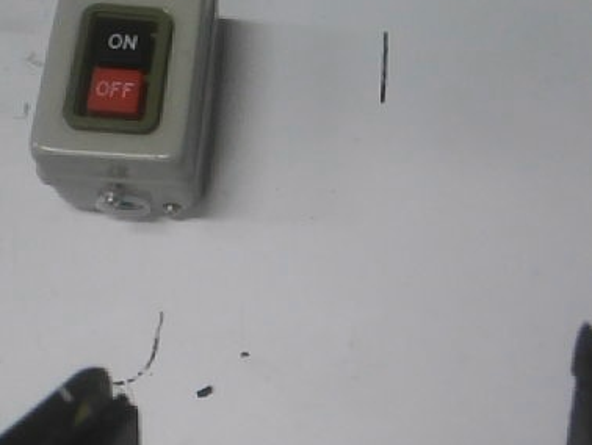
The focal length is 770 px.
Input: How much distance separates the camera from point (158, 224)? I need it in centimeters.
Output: Around 32.1 centimeters.
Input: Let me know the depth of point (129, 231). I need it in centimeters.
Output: Around 32.0 centimeters.
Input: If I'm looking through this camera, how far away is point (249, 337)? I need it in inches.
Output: Around 12.0 inches.
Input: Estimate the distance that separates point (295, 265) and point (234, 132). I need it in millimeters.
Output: Around 67 millimeters.
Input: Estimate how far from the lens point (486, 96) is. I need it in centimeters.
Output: Around 34.7 centimeters.
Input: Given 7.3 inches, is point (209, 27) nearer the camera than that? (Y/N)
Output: N.
